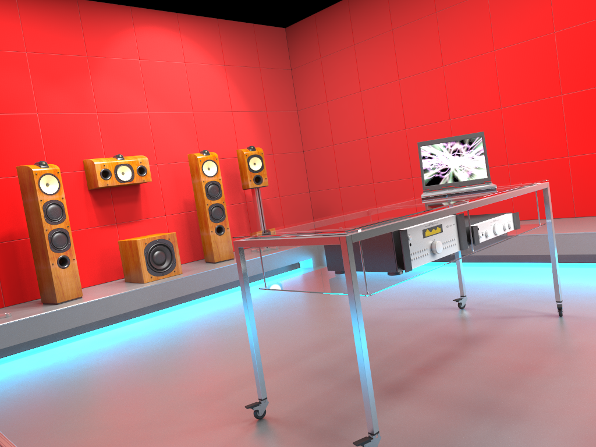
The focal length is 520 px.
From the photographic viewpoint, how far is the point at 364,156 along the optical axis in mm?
5679

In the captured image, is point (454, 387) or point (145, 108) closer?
point (454, 387)

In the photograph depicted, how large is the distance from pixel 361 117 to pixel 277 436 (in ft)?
14.3

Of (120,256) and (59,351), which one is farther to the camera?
(120,256)

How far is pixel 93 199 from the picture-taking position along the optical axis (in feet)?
14.9

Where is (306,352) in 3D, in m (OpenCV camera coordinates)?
(0.04, 0.65, 2.62)

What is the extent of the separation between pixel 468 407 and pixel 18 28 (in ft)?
14.2

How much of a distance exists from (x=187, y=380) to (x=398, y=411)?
1.10 metres

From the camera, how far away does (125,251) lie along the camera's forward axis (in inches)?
170

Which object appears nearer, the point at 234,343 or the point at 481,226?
the point at 481,226

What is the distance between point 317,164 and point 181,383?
411cm

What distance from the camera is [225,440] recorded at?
1804 mm

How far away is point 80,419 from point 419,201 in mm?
1754

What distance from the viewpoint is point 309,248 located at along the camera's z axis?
522 centimetres

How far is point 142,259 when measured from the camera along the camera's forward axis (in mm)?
4161

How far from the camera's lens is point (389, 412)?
6.00ft

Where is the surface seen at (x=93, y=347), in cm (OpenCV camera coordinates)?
(-133, 81, 338)

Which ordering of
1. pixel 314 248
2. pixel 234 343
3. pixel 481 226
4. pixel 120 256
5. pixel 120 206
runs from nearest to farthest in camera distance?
pixel 481 226
pixel 234 343
pixel 120 256
pixel 120 206
pixel 314 248

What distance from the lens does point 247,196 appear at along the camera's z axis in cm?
570

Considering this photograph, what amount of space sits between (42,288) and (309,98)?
12.0 feet

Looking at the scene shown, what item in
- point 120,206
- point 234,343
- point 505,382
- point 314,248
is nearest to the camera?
point 505,382

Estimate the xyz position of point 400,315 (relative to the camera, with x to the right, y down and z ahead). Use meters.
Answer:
(0.60, 0.54, 3.03)

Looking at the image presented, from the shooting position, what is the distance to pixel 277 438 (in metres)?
1.76
